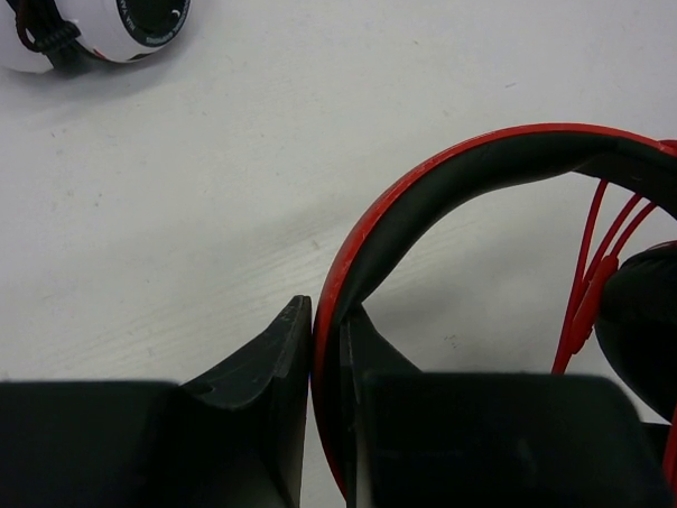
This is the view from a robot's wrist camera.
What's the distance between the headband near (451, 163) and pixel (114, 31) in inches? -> 9.2
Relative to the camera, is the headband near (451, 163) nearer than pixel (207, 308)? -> yes
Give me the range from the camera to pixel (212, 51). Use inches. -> 12.6
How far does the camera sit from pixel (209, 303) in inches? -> 10.9
